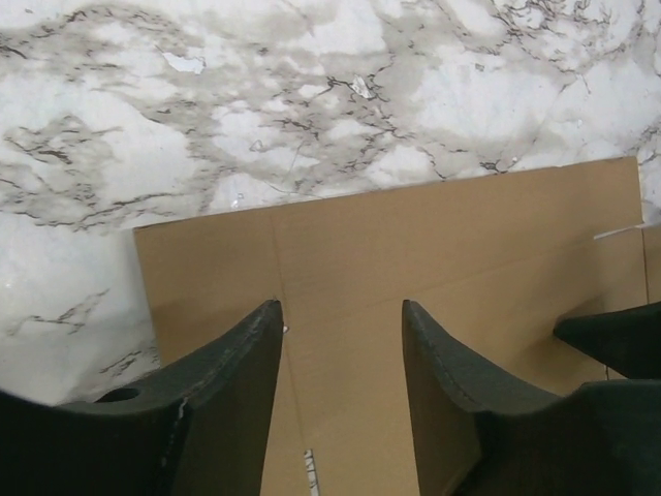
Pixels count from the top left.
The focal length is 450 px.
Give me the depth of the point at (x=506, y=67).
1) 28.3 centimeters
2) 15.5 centimeters
3) 4.7 centimeters
4) 8.6 centimeters
1

Determine the distance from the point at (x=506, y=67) to the point at (x=227, y=178).
1) 43.3 centimeters
2) 19.9 centimeters
2

Which is farther away in this picture, the point at (x=566, y=284) or the point at (x=304, y=37)?
1) the point at (x=304, y=37)
2) the point at (x=566, y=284)
2

